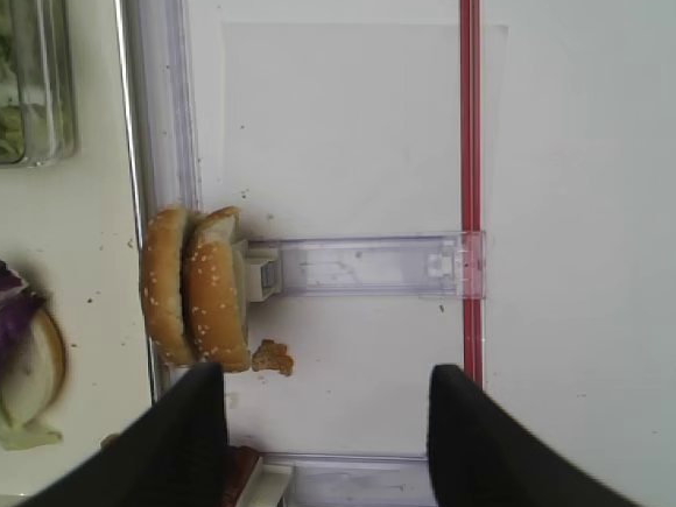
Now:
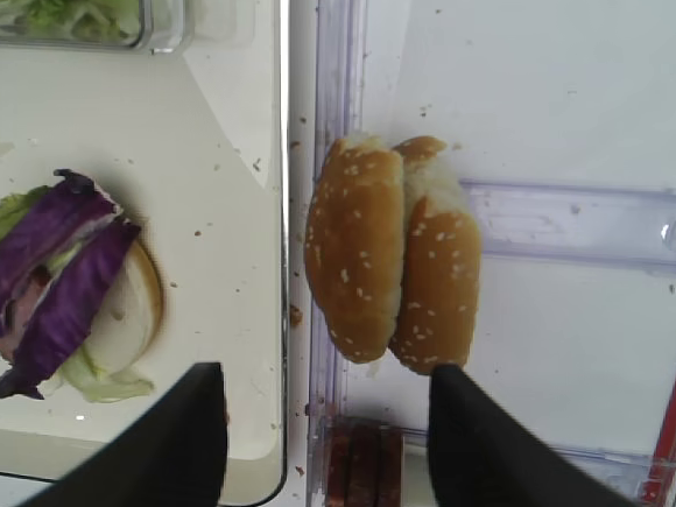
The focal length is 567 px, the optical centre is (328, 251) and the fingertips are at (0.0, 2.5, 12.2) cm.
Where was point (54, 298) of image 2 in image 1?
out of view
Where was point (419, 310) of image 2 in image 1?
[197, 312]
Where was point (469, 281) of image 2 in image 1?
[224, 286]
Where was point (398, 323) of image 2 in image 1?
[184, 323]
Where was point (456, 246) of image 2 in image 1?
[213, 263]
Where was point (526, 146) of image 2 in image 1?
[316, 211]
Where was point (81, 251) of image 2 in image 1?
out of view
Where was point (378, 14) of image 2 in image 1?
[204, 132]
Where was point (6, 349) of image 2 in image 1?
out of view
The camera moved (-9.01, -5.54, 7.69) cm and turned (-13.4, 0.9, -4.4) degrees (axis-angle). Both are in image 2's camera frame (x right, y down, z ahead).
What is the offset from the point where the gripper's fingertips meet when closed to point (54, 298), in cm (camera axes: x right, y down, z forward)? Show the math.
In image 1: out of view, so can't triangulate
Depth ≈ 24.7 cm
Right of the camera = (x − centre x) × depth / focal length = (54 − 328) × 24.7 / 567 = -11.9 cm
Down from the camera = (y − centre y) × depth / focal length = (298 − 251) × 24.7 / 567 = 2.0 cm
From the fingertips = (right, down, depth) − fingertips = (-11.9, 2.0, 24.7) − (0.0, 2.5, 12.2) = (-11.9, -0.5, 12.5) cm
Between the fingers? no
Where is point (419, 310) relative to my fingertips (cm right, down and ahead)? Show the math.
In image 1: (197, 312)
Lens distortion: small
Corrected for the turn = (197, 312) rotated by (13.4, -0.9, 4.4) degrees = (188, 168)
Disparity in x = 188 − 419 = -231 px
Pixels from centre = 188 − 328 = -140 px
Depth = (focal length × move right − pixels from centre × move ahead) / disparity = (567 × (-9.01) − (-140) × 7.69) / (-231) = (-5108.67 − (-1076.6)) / (-231) = -4032.07 / (-231) = 17.5 cm
Right of the camera = (x − centre x) × depth / focal length = (419 − 328) × 17.5 / 567 = 2.8 cm
Down from the camera = (y − centre y) × depth / focal length = (310 − 251) × 17.5 / 567 = 1.8 cm
From the fingertips = (right, down, depth) − fingertips = (2.8, 1.8, 17.5) − (0.0, 2.5, 12.2) = (2.8, -0.7, 5.3) cm
Between the fingers? no
